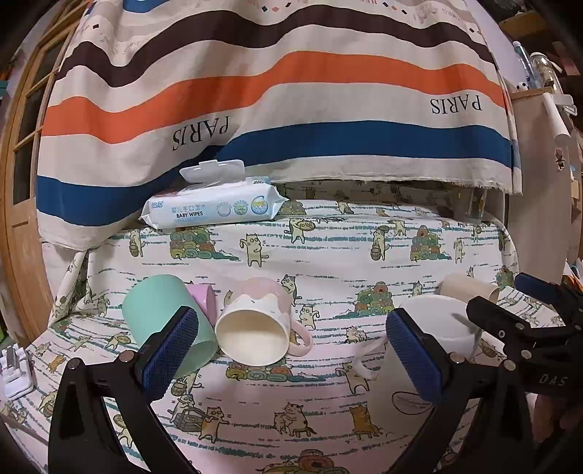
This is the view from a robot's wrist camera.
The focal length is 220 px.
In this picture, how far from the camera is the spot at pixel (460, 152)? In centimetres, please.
Roughly 31.8 centimetres from the viewpoint.
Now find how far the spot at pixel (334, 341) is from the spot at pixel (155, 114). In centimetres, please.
41.1 centimetres or so.
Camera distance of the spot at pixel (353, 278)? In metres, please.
Depth: 0.352 metres.
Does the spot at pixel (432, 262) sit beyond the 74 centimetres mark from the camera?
No.
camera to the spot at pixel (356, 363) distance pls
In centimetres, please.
Depth: 23.5 centimetres.
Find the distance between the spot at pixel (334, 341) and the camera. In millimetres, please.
It's 286 millimetres away.
